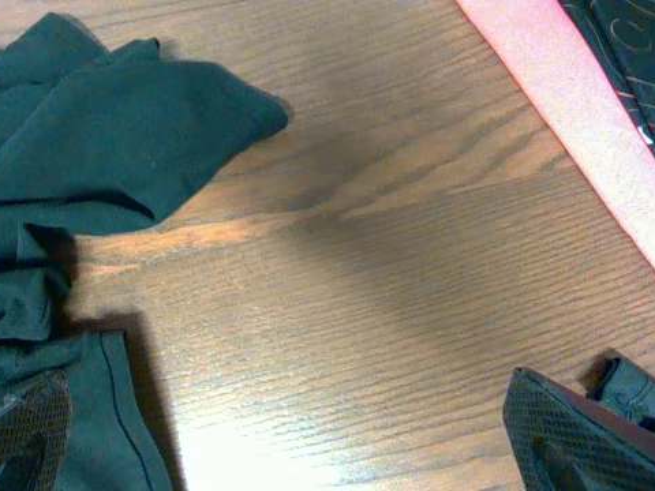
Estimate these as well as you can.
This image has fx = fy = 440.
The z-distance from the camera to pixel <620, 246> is 307mm.
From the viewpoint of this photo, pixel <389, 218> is 304mm away.
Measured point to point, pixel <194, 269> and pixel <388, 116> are 173mm apart.
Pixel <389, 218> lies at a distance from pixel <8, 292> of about 255mm.
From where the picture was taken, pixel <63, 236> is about 290mm away.
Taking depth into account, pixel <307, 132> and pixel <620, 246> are 220mm apart.
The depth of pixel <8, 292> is 267mm.
